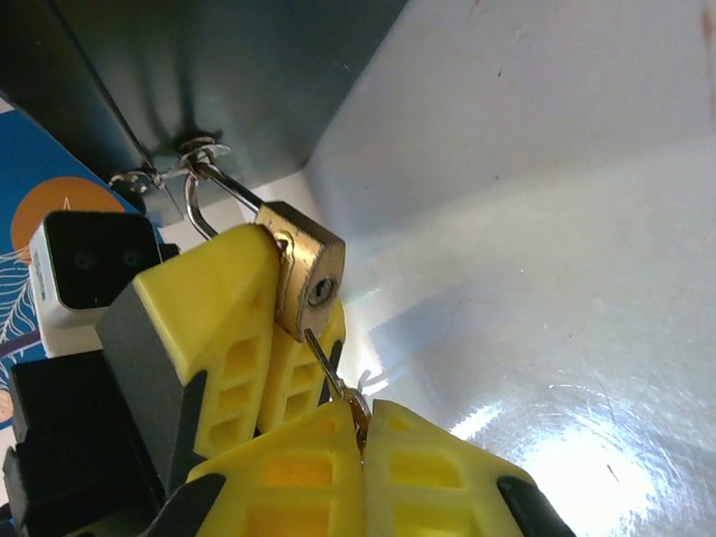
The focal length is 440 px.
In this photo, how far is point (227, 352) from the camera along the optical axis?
111mm

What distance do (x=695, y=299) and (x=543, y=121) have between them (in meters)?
0.042

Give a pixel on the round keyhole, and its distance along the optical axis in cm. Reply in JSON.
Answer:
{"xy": [323, 291], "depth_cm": 11.4}

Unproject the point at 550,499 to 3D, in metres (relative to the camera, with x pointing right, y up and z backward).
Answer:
(0.069, -0.081, -0.152)

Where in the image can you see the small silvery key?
(335, 383)

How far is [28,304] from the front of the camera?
64.1cm

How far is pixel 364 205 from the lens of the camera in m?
0.194

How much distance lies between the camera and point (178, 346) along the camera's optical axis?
4.15 inches

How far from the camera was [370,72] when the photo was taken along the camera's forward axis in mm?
138

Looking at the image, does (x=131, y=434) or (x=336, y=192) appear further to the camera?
(x=336, y=192)

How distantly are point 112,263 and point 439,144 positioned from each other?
13.6 cm

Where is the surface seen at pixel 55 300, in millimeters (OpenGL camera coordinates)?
(-108, -12, -157)

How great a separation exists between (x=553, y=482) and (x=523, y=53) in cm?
13.3

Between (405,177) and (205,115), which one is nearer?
(205,115)

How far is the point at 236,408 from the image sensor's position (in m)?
0.118

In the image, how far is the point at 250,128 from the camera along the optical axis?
0.136 metres

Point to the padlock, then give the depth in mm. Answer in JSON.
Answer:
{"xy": [304, 269], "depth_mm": 108}

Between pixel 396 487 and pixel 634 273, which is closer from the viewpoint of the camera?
pixel 396 487

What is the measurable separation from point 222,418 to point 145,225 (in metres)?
0.112

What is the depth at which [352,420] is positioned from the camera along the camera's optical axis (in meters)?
0.082
